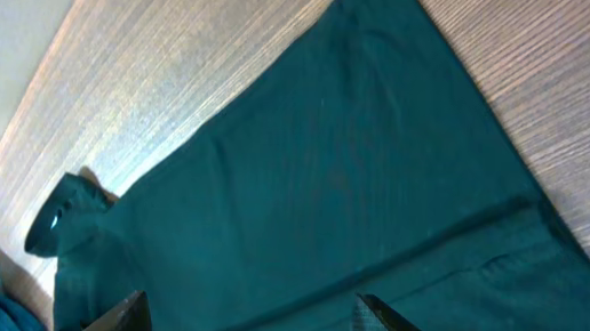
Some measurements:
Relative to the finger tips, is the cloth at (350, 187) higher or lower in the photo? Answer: The cloth at (350, 187) is higher in the photo.
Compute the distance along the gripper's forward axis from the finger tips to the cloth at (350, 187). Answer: The approach-axis offset between the TCP and the cloth at (350, 187) is 0.17 m.
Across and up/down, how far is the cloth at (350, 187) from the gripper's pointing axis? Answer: In the end effector's frame, pointing the fingers straight at the cloth at (350, 187) calls for a shift of 0.07 m right and 0.05 m down.
